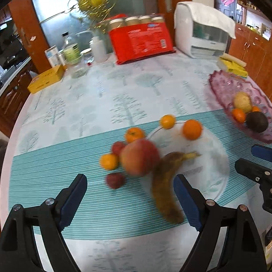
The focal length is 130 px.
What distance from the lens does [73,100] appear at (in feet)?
1.22

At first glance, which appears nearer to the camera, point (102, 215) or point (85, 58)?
point (102, 215)

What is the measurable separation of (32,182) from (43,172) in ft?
0.16

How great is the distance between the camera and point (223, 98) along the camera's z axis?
1.038ft

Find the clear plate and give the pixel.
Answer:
(216, 167)

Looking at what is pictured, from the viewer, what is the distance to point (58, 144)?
0.935 ft

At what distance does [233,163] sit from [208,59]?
535 millimetres

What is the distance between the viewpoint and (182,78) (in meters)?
0.39

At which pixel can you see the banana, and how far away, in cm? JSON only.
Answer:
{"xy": [166, 186], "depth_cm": 19.3}

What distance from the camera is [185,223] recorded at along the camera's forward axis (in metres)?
0.18

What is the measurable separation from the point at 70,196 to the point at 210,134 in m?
0.30

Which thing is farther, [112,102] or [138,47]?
[138,47]

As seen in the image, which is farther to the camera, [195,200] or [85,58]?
[85,58]

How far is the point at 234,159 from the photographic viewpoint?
231 mm

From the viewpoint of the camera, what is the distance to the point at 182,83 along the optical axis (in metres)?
0.38

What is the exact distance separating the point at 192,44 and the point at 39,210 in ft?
2.16

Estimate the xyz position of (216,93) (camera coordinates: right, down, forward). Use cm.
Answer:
(19.1, -10.1, 25.0)

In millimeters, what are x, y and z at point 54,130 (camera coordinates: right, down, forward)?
(-229, -17, 311)

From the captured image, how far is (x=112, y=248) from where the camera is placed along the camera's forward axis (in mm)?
161
